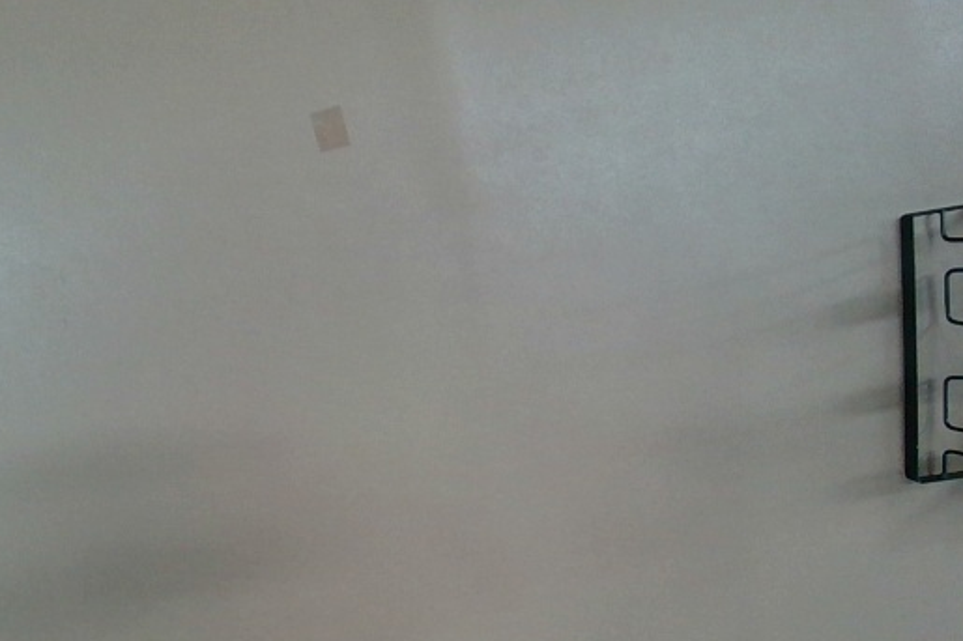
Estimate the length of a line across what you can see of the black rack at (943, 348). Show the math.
Real size: about 22.8 cm
Opposite edges: (943, 208), (943, 479)
Size in the image = 479 - 208 = 271 px
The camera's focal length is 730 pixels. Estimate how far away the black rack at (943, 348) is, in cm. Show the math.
Distance from the camera = focal length * real size / size in the image = 730 * 22.8 / 271 = 61.4 cm
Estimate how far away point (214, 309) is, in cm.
56.8
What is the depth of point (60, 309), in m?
0.56
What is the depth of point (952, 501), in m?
0.62
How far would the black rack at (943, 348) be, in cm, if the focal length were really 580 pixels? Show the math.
Distance from the camera = focal length * real size / size in the image = 580 * 22.8 / 271 = 48.8 cm
